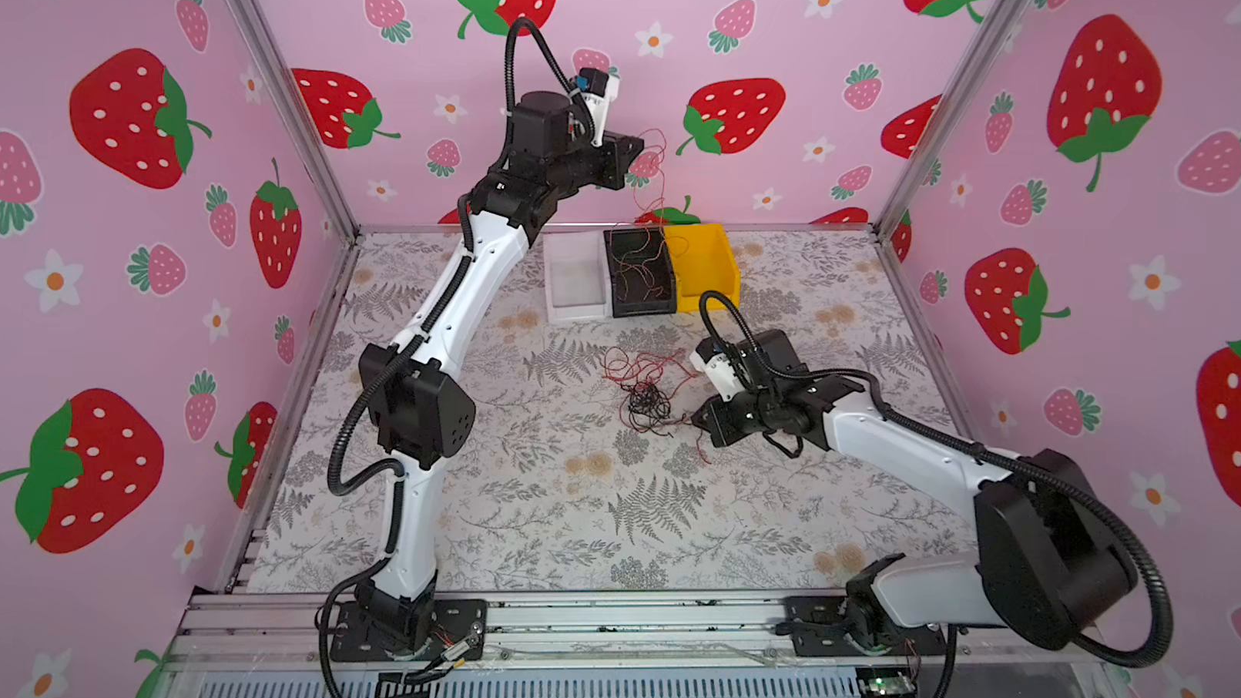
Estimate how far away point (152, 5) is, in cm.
75.4
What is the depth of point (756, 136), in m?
1.11
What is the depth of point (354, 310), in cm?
109.5
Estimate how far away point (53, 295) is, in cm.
58.0
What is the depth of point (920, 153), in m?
1.12
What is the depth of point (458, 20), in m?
0.93
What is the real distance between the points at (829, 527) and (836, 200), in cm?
69.0
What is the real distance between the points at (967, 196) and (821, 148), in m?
0.27
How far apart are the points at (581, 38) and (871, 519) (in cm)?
89.3
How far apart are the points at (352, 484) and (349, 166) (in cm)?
80.5
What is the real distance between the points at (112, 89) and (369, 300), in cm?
53.9
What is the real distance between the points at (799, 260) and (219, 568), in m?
1.16
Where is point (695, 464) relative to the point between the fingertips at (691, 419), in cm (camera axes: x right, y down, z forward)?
1.2, 7.8, 2.5
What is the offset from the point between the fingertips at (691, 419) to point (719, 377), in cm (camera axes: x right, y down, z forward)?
2.8, -7.7, -6.5
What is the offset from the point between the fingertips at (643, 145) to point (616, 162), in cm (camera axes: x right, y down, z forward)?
-4.3, 4.3, -8.8
